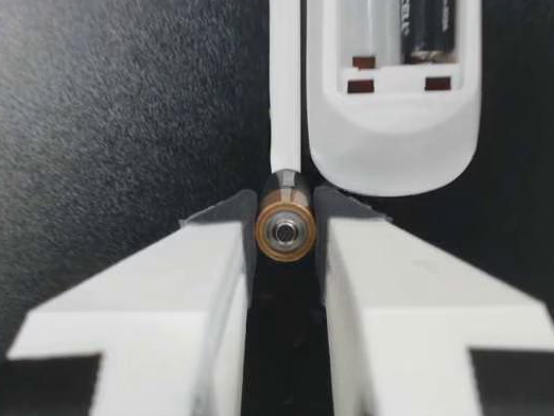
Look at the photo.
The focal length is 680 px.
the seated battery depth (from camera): 17.2cm.
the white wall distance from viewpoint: Not in this picture.
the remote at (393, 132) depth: 17.7cm.
